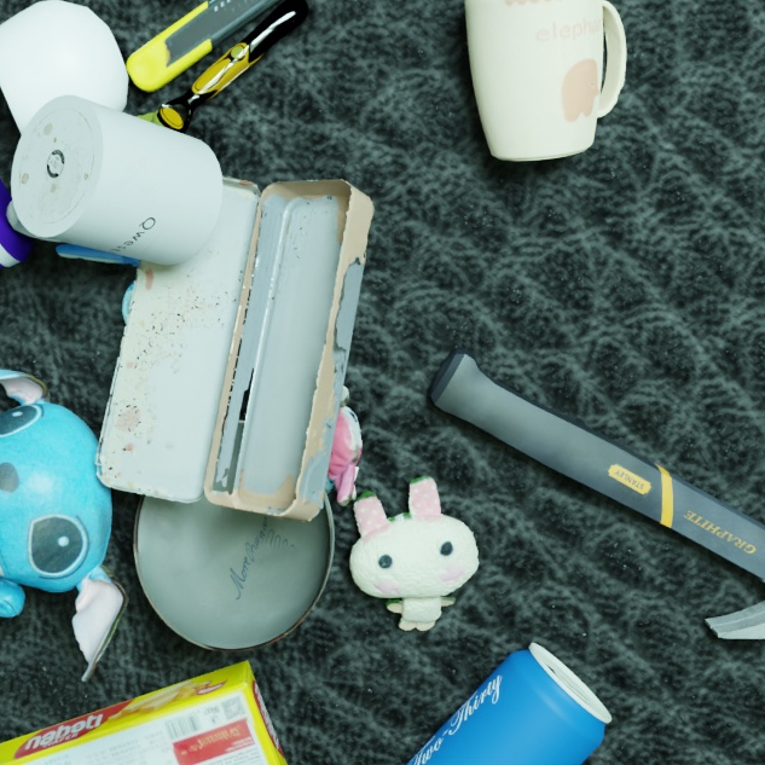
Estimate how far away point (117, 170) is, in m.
0.64
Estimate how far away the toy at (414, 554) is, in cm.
75.7
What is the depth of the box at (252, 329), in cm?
70.9
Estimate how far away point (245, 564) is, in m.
0.71
